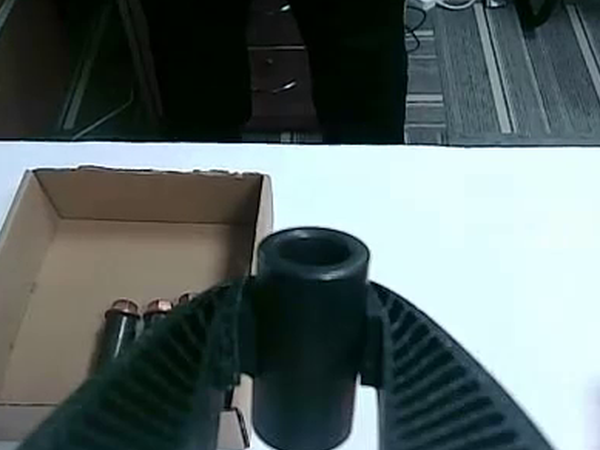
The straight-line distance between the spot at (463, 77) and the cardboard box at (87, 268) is 120.5 centimetres.
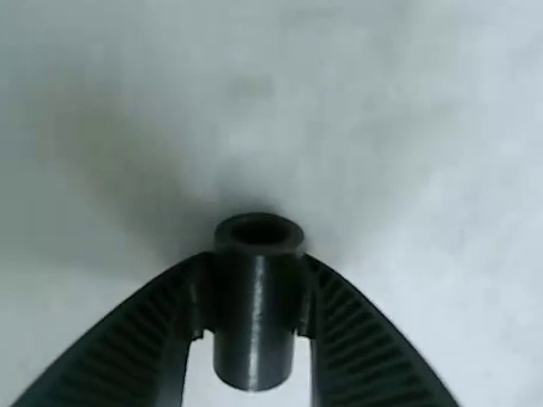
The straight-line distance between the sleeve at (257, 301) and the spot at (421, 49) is 7.5 centimetres.
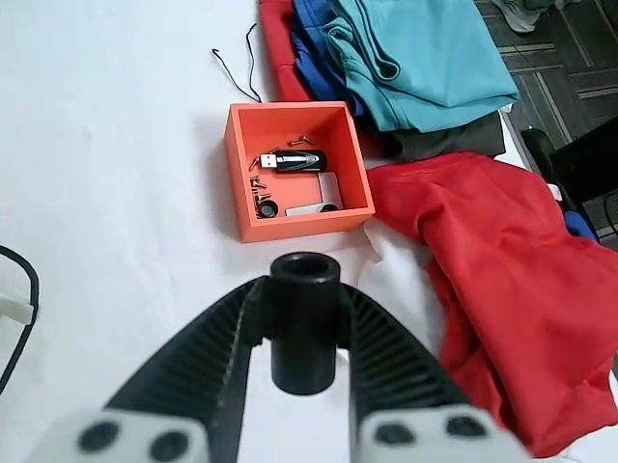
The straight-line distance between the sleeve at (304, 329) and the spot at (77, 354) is 24.0 centimetres.
